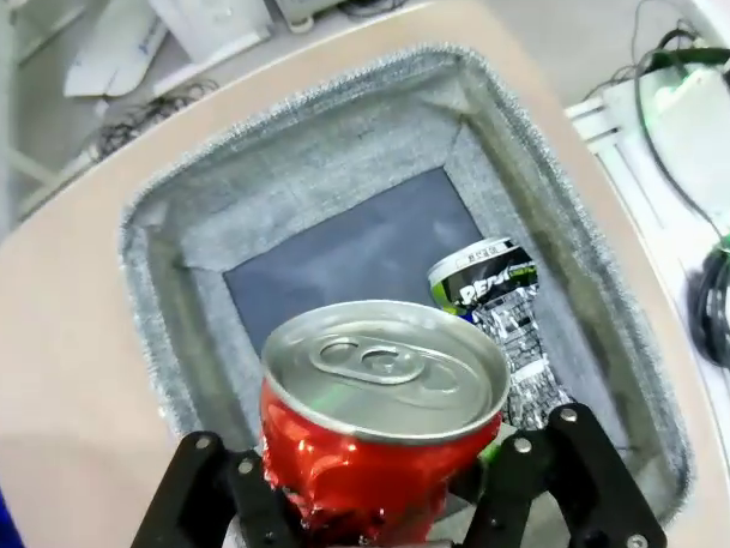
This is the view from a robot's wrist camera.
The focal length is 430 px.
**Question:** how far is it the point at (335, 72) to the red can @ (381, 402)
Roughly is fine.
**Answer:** 289 mm.

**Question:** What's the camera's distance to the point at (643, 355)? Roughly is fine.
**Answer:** 175 mm.

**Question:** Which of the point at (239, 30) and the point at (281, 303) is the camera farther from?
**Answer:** The point at (239, 30).

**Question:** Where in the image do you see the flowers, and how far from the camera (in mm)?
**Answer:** Not in view.

